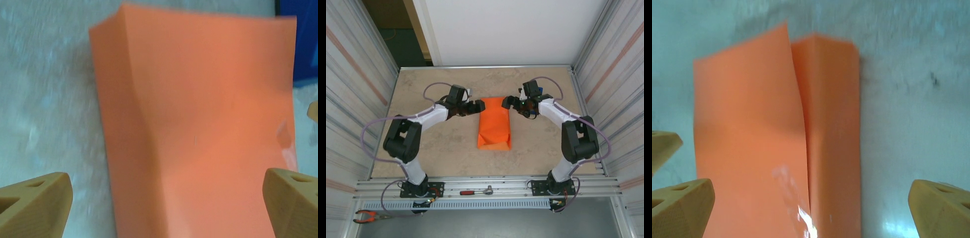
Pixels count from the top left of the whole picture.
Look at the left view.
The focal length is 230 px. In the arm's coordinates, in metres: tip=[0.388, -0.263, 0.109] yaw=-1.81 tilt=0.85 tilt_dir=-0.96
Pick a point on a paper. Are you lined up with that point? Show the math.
Paper: pixel (200, 122)
Spot straight below the gripper: (91, 158)
Error right in the image ≈ 0.038 m
Error up in the image ≈ 0.025 m
Image right, in the arm's axes = (cos(yaw), sin(yaw)) = (cos(-1.81), sin(-1.81)) = (-0.237, -0.972)
Image up, in the arm's axes = (-sin(yaw), cos(yaw)) = (0.972, -0.237)
Move = error right * image right + error up * image up = 0.038 * (-0.237, -0.972) + 0.025 * (0.972, -0.237) = (0.015, -0.043) m
Goal = tip + move = (0.388, -0.263) + (0.015, -0.043) = (0.403, -0.306) m
Length of the move = sqrt(0.015^2 + (-0.043)^2) = 0.046 m
Lined up (within 0.02 m)? 0.046 >= 0.02, so no
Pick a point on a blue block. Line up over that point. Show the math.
Blue block: pixel (313, 24)
Spot straight below the gripper: (91, 158)
Error right in the image ≈ 0.267 m
Error up in the image ≈ 0.161 m
Image right, in the arm's axes = (cos(yaw), sin(yaw)) = (cos(-1.81), sin(-1.81)) = (-0.237, -0.972)
Image up, in the arm's axes = (-sin(yaw), cos(yaw)) = (0.972, -0.237)
Move = error right * image right + error up * image up = 0.267 * (-0.237, -0.972) + 0.161 * (0.972, -0.237) = (0.093, -0.298) m
Goal = tip + move = (0.388, -0.263) + (0.093, -0.298) = (0.481, -0.561) m
Length of the move = sqrt(0.093^2 + (-0.298)^2) = 0.312 m
Lined up to begin with (within 0.02 m)? 0.312 >= 0.02, so no
